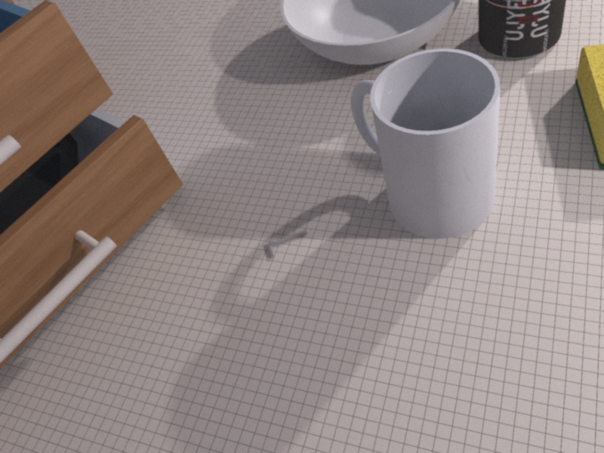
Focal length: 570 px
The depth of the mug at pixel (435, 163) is 36.5 centimeters.
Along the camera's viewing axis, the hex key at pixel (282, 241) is 46.1 centimeters out.
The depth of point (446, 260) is 41.8 centimeters.
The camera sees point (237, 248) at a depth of 47.1 centimeters.
